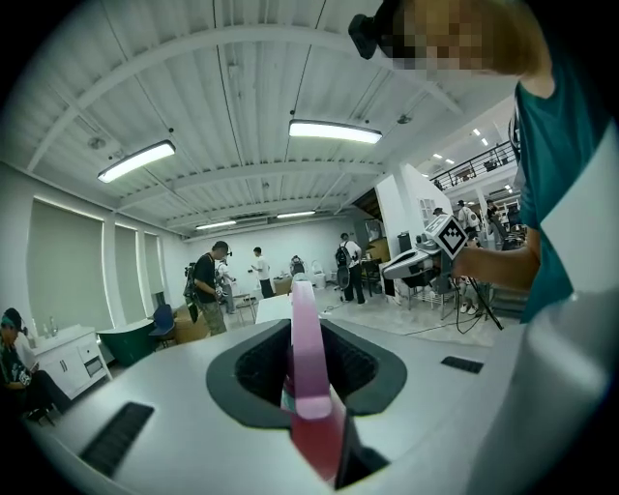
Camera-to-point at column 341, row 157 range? around 2.59 m
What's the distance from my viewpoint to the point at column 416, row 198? around 2.56 m
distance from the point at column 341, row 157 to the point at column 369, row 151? around 0.58 m
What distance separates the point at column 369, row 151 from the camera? around 2.47 m
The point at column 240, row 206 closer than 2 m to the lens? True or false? false
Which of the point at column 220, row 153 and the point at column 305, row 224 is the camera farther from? the point at column 305, row 224
